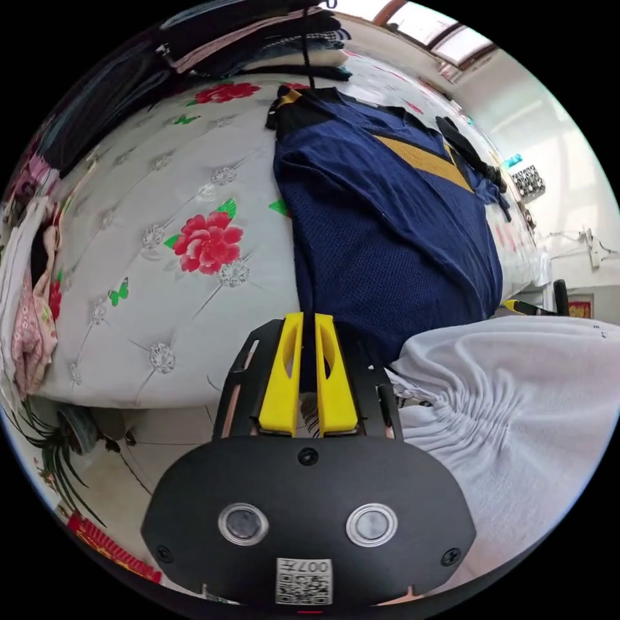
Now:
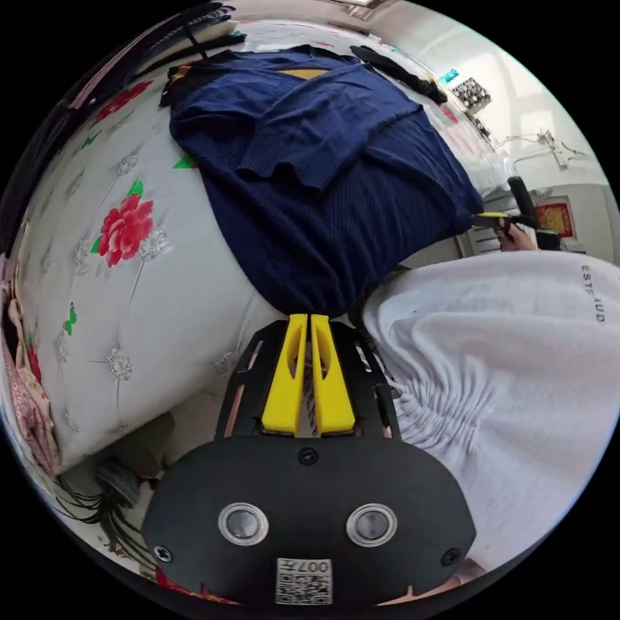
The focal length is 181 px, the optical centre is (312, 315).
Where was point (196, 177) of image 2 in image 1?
[287, 226]
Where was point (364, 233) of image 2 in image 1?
[403, 323]
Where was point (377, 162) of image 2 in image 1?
[432, 262]
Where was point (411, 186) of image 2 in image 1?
[452, 287]
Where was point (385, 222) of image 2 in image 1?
[422, 317]
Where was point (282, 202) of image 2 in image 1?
[351, 282]
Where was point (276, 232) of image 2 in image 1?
[339, 306]
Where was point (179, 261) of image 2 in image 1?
[254, 300]
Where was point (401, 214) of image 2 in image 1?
[436, 312]
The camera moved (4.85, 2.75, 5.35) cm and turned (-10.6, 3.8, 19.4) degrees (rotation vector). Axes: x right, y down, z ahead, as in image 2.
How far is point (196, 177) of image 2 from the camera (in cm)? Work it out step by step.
Same point in image 1: (287, 226)
Lens distortion: too large to triangulate
Depth ≈ 16.4 cm
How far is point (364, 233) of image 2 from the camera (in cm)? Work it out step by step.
Same point in image 1: (403, 323)
Lens distortion: too large to triangulate
Depth ≈ 23.3 cm
